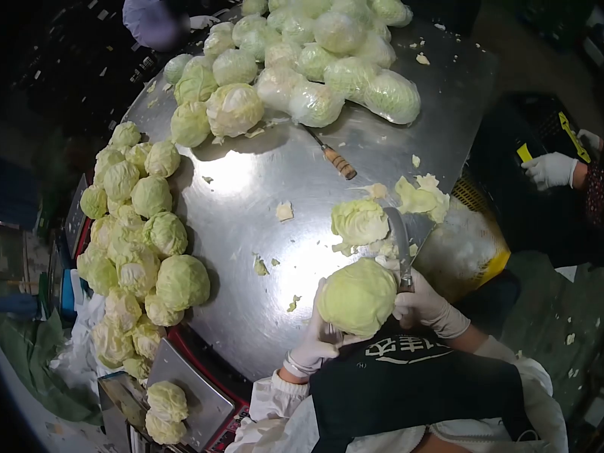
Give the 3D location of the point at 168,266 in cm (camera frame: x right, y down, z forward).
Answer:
(-30.7, 8.6, 46.0)

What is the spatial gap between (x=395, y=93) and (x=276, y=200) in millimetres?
357

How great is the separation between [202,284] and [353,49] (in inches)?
26.53

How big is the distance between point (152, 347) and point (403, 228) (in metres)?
0.698

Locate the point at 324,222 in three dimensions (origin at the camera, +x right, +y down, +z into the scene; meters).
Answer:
(0.047, -0.009, 0.485)

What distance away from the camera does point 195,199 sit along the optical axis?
0.603 meters

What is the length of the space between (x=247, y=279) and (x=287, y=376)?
24.7cm

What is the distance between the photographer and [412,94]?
0.402 metres

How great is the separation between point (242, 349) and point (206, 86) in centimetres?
75.2

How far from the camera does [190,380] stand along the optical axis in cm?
42.9

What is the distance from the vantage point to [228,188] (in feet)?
1.881

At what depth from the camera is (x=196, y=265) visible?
484 millimetres

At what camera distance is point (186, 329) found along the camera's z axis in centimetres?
55.1

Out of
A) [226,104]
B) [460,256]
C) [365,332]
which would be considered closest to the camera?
[365,332]

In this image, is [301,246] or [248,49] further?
[248,49]

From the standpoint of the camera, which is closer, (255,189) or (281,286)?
(281,286)

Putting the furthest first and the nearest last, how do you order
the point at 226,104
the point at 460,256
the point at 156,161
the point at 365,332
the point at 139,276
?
the point at 460,256
the point at 156,161
the point at 226,104
the point at 139,276
the point at 365,332

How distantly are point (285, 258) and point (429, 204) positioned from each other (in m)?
0.326

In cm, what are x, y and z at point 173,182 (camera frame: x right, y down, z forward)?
(-41.7, -13.9, 65.4)

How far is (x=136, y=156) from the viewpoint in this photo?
612 millimetres

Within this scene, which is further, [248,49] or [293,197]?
[248,49]

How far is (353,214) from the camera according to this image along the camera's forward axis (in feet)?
1.502

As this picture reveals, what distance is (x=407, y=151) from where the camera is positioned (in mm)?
475
